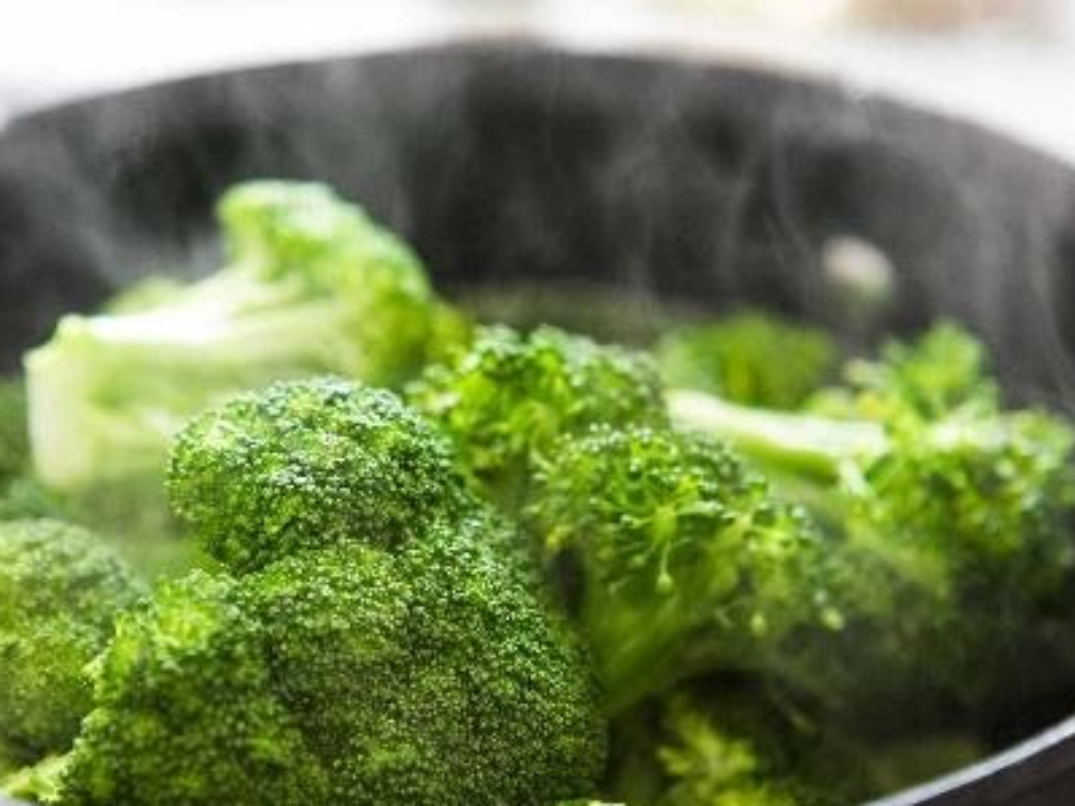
**Please tell me whether the green broccoli seen at (335, 656) or the broccoli stalk seen at (230, 332) is farther from the camera.**
The broccoli stalk is further.

**Find the distance between the green broccoli seen at (335, 656) and the broccoli stalk seen at (230, 332). I need it in millimetres.**
94 millimetres or so.

